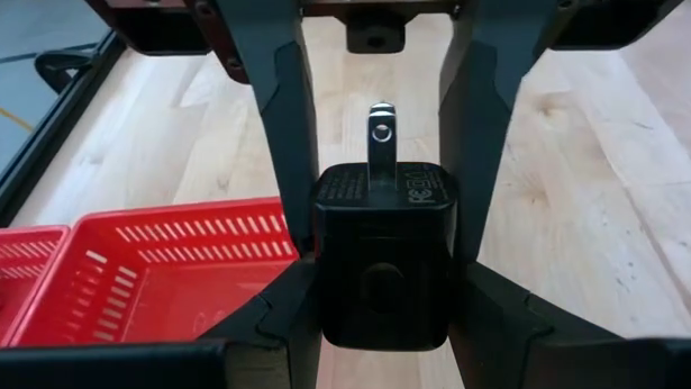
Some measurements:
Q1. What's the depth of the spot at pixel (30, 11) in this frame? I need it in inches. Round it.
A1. Around 114 inches.

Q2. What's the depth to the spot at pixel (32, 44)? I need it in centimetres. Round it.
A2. Looks like 253 centimetres.

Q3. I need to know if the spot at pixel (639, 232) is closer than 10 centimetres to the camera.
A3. No

